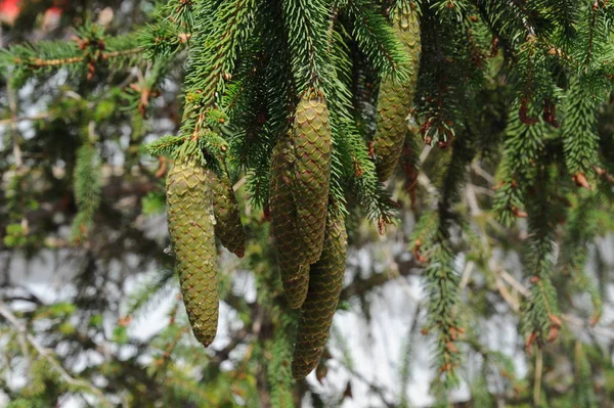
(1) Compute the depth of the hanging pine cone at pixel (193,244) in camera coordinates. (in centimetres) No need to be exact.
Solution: 74 cm
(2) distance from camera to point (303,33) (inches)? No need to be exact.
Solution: 30 in
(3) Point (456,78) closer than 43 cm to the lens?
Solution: no
